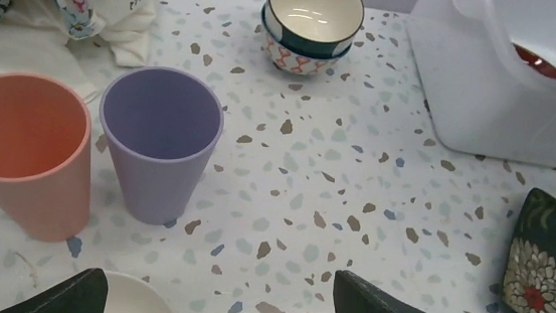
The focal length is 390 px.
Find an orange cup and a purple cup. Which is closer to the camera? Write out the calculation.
Orange cup: at (16, 130), depth ≈ 29.4 cm
Purple cup: at (161, 116), depth ≈ 32.9 cm
Depths: 29.4 < 32.9
Closer: orange cup
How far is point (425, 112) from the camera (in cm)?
53.7
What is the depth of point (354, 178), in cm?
45.5
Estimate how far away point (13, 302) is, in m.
0.316
